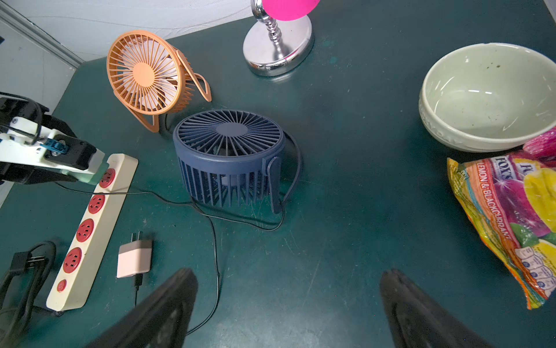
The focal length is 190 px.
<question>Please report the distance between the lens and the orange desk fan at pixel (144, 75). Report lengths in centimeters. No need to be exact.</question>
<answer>34 centimeters</answer>
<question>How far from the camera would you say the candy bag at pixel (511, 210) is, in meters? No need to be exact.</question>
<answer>0.17 meters</answer>
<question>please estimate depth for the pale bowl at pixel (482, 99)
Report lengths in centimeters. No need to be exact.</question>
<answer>24 centimeters</answer>
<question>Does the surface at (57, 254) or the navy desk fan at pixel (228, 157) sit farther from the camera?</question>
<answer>the surface at (57, 254)</answer>
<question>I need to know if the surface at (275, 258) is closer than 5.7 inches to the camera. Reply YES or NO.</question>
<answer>NO</answer>
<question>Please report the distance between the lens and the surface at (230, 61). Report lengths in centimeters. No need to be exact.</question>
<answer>44 centimeters</answer>
